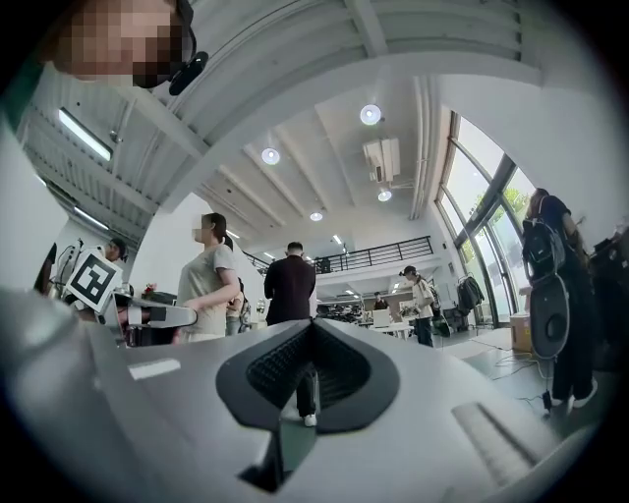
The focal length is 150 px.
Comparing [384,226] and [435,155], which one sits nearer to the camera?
[435,155]

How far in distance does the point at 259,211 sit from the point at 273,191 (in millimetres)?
1459

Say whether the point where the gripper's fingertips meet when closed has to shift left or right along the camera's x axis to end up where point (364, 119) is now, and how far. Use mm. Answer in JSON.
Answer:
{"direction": "right", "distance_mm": 1242}

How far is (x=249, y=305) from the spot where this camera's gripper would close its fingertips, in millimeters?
2792

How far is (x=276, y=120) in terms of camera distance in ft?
3.283

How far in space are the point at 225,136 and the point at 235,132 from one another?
11.7 centimetres

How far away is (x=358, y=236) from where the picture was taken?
6.324 metres

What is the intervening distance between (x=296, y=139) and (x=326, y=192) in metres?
2.563

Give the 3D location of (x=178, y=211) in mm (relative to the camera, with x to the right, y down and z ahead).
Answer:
(-2954, -779, 2590)

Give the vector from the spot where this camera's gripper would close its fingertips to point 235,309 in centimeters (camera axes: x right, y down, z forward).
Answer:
(-124.3, 97.6, 205.9)

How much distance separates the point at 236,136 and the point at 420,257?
236.00 inches

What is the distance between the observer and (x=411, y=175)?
4.778 metres

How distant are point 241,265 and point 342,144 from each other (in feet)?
16.520

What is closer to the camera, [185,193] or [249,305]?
[185,193]

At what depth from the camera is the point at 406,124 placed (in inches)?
127.24

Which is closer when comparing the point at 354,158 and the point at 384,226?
the point at 354,158

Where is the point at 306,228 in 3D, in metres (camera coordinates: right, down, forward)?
(-0.311, -0.957, 7.625)

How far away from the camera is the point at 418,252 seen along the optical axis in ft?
16.357

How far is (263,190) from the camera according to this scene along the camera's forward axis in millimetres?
5995

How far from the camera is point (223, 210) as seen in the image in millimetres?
6618

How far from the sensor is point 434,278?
15.926ft

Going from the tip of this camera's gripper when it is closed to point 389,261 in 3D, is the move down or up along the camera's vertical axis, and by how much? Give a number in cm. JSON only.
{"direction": "down", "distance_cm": 52.0}

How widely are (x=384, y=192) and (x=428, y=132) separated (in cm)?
238.1

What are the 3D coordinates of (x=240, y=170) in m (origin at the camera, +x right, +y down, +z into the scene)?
(-2.745, -2.928, 5.013)

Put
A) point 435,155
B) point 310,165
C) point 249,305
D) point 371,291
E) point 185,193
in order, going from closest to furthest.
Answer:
point 185,193
point 249,305
point 435,155
point 310,165
point 371,291

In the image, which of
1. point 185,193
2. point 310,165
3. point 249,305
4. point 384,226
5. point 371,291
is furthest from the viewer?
point 371,291

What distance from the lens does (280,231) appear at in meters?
8.216
